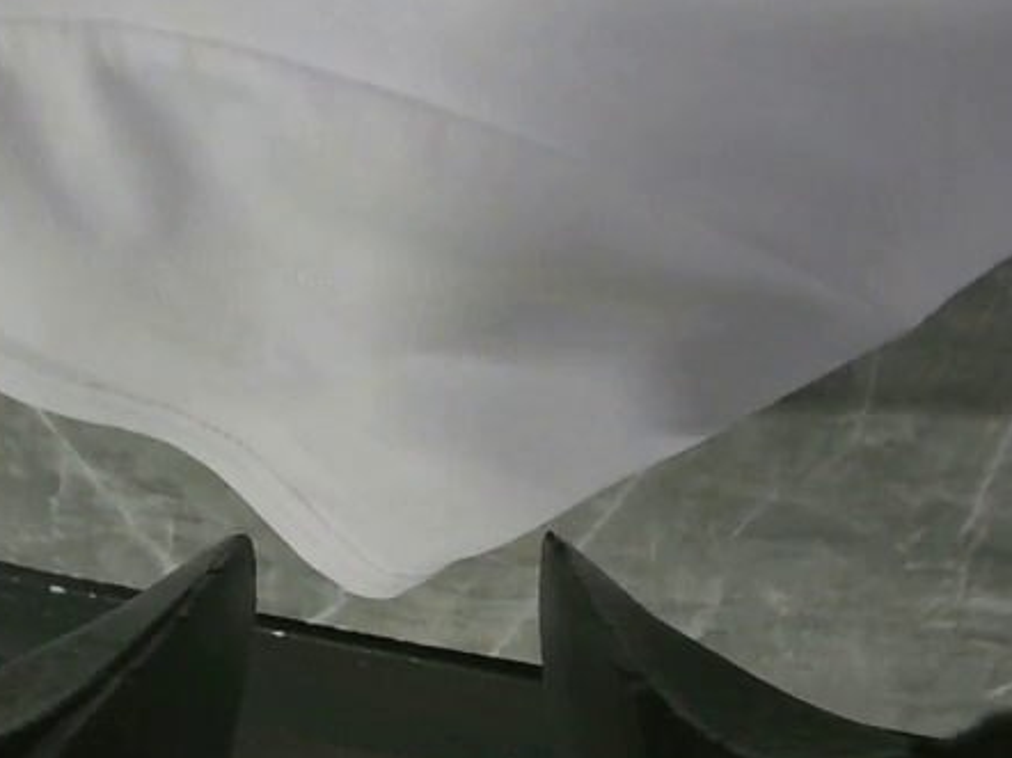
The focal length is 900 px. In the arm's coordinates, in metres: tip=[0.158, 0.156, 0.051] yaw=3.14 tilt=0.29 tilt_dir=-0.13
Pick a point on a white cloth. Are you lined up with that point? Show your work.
White cloth: pixel (424, 211)
Where the gripper would land: (461, 387)
Offset right in the image ≈ -0.007 m
Offset up in the image ≈ 0.039 m
Image right, in the arm's axes = (cos(yaw), sin(yaw)) = (cos(3.14), sin(3.14)) = (-1.000, 0.002)
Image up, in the arm's axes = (-sin(yaw), cos(yaw)) = (-0.002, -1.000)
Move = offset right × image right + offset up × image up = -0.007 × (-1.000, 0.002) + 0.039 × (-0.002, -1.000) = (0.007, -0.039) m
New position = tip + move = (0.158, 0.156) + (0.007, -0.039) = (0.165, 0.117) m
Distance to move = √(0.007² + (-0.039)²) = 0.040 m
Lined up (within 0.02 m)? 0.040 ≥ 0.02, so no
